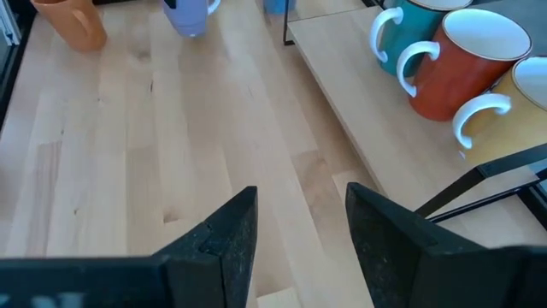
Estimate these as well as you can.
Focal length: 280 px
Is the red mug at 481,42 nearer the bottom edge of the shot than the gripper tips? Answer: no
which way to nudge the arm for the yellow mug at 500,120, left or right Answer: right
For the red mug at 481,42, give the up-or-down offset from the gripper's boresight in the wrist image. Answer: 65 millimetres up
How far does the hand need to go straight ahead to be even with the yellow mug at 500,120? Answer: 197 millimetres
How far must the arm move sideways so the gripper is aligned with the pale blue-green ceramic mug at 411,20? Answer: 169 millimetres right
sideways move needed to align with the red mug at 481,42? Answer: 222 millimetres right
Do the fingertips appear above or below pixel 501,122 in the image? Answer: below
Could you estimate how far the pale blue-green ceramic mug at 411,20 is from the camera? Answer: 359 millimetres
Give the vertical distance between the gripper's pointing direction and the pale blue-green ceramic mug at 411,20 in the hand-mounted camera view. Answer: 92 millimetres up
